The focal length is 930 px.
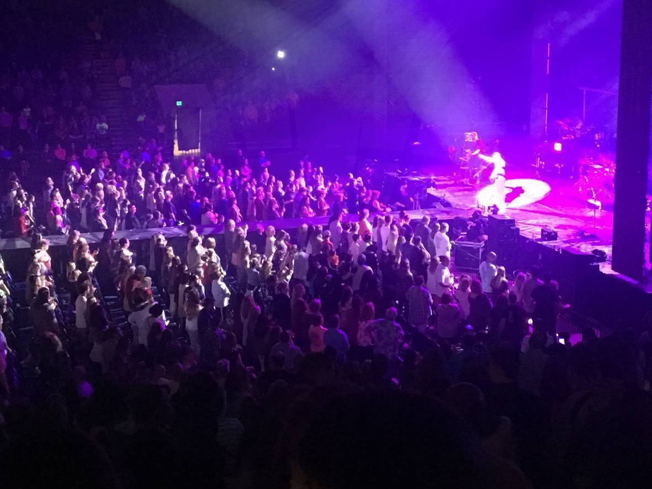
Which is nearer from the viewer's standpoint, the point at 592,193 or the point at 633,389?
the point at 633,389

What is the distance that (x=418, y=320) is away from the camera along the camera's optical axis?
976cm

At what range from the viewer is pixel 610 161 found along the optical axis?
751 inches

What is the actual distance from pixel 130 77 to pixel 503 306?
15.2 metres

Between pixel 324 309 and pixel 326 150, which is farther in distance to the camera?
pixel 326 150

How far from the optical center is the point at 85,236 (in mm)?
14500

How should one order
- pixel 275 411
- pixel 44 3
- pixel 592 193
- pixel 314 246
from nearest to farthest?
pixel 275 411 → pixel 314 246 → pixel 592 193 → pixel 44 3

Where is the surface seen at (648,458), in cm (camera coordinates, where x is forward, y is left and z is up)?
(349, -118, -78)

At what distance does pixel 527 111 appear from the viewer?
23.8 metres

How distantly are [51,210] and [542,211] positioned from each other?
922 centimetres

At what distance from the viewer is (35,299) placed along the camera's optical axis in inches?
374

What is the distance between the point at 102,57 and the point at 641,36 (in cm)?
1414

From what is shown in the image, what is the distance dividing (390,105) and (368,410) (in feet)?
75.6

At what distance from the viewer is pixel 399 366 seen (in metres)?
6.80

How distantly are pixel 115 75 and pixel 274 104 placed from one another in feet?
13.3

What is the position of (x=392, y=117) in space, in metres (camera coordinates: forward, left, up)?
(23.70, -1.71, 3.26)

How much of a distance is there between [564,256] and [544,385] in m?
8.34

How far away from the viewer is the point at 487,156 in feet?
71.9

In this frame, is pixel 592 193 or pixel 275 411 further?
pixel 592 193

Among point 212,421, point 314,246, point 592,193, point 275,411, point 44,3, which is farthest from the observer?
point 44,3

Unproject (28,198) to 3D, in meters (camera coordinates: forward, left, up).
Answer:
(15.19, 4.85, 0.76)

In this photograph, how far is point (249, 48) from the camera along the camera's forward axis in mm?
23780

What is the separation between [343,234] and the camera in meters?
12.6
